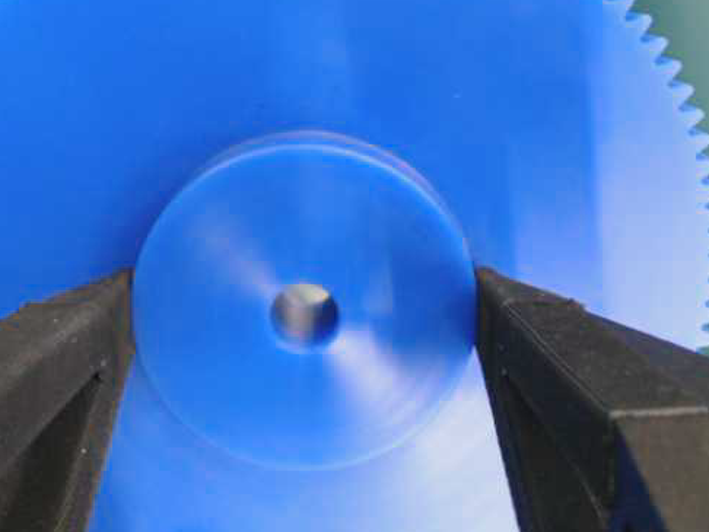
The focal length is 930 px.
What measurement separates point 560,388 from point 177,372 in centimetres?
7.5

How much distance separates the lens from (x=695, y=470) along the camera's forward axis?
0.09 meters

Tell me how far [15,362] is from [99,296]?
0.03 m

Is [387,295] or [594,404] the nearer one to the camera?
[594,404]

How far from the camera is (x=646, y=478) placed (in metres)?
0.09

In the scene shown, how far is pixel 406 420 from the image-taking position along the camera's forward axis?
16.6 cm

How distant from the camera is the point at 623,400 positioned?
10.1 centimetres

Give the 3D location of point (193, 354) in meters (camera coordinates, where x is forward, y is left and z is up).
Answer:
(0.161, 0.028, -0.016)

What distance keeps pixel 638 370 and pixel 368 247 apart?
58 mm

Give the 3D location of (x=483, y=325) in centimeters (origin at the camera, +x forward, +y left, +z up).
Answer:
(15.1, -2.1, -1.0)

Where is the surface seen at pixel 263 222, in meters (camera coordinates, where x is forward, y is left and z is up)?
(0.154, 0.015, 0.007)

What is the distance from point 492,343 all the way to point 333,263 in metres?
0.03

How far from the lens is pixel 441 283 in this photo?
0.518 ft

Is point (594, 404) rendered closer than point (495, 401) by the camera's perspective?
Yes

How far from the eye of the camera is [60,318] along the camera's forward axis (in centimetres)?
13.2

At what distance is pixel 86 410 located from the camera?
0.460ft

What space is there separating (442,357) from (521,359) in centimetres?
3.4

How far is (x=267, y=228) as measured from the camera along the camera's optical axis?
0.15 m

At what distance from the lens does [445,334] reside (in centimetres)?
16.1
